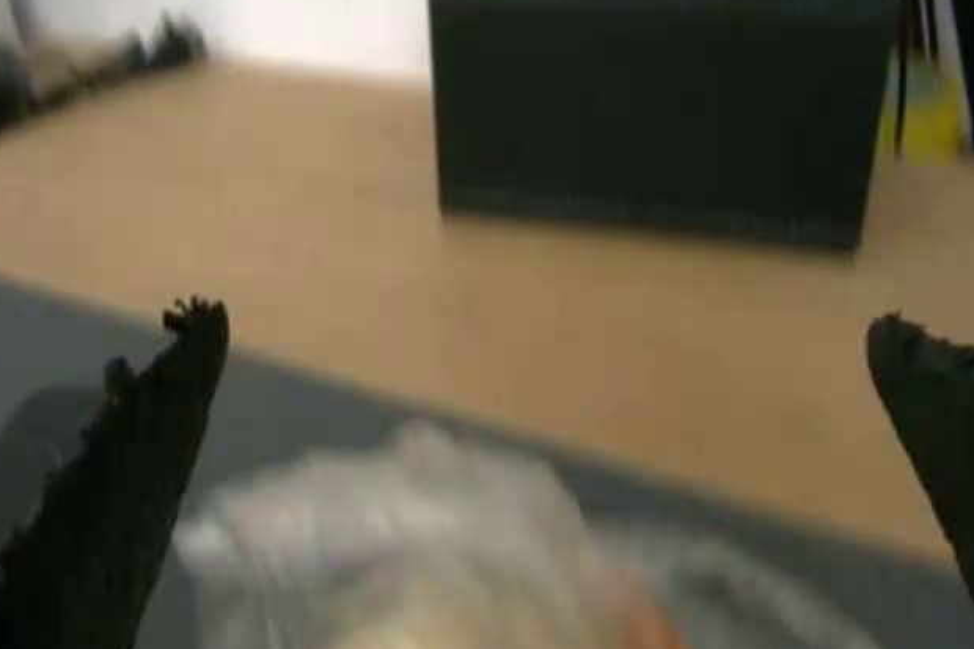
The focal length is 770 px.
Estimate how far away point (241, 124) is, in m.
0.471
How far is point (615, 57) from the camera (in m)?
0.331
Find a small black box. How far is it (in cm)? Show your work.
Position in the image: (685, 76)
Edges: (433, 62), (884, 94)
Size in the image = sqrt((884 - 433)**2 + (94 - 62)**2) = 452 px
True size ~ 19.1 cm
Depth = focal length * true size / size in the image = 770 * 19.1 / 452 = 32.5 cm
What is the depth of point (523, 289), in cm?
31.3
